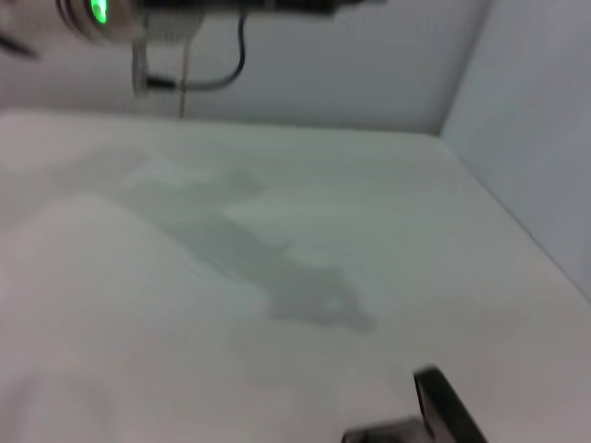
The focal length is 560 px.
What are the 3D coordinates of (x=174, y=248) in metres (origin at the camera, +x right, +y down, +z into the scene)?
(-0.120, 0.025, 0.531)

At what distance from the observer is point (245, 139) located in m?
0.735

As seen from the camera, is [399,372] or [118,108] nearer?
[399,372]

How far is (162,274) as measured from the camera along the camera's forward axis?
498 mm

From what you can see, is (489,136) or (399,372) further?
(489,136)

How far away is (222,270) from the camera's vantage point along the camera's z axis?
1.704 ft

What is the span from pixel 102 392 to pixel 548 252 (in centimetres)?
51.5

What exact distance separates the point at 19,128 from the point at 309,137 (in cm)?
35.9

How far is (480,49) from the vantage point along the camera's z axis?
2.563ft

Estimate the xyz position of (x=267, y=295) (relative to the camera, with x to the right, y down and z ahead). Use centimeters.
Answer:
(-3.1, 6.6, 50.7)

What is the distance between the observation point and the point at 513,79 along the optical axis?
718 millimetres

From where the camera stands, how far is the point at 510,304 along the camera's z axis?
0.587 m

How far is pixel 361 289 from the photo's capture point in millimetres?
546

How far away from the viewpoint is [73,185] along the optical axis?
23.04 inches

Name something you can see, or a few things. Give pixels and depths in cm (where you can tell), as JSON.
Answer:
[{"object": "tabletop", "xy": [277, 230], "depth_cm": 59.4}, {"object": "green light", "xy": [97, 10]}]

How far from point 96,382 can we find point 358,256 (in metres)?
0.290

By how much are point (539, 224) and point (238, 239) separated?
36.7 centimetres
